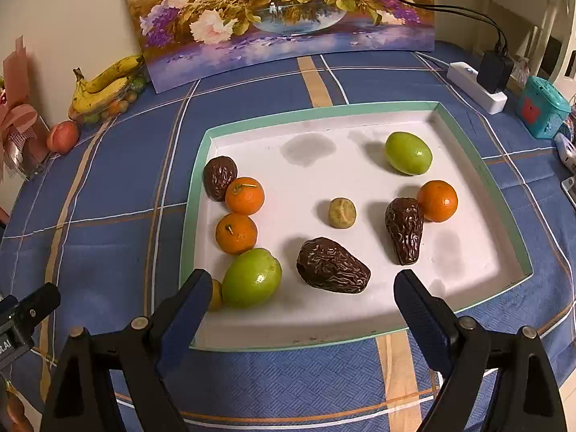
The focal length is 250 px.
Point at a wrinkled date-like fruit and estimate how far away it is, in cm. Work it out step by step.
Pixel: (220, 170)
Endpoints: (208, 195), (229, 157)
Size in the image = sqrt((229 - 208)^2 + (195 - 157)^2) = 43 px
True size: about 4.2 cm
Distance = focal length * true size / size in the image = 250 * 4.2 / 43 = 24.4 cm
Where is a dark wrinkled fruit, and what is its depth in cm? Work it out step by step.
Pixel: (323, 265)
Endpoints: (299, 252), (366, 285)
Size in the image = sqrt((366 - 299)^2 + (285 - 252)^2) = 75 px
True size: about 5.5 cm
Distance = focal length * true size / size in the image = 250 * 5.5 / 75 = 18.3 cm
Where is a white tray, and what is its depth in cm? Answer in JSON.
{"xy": [307, 158], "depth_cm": 26.0}
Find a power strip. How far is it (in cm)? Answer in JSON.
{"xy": [462, 74], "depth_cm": 30.9}
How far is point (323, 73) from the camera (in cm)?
35.2
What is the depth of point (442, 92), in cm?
31.5
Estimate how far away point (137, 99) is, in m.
0.42
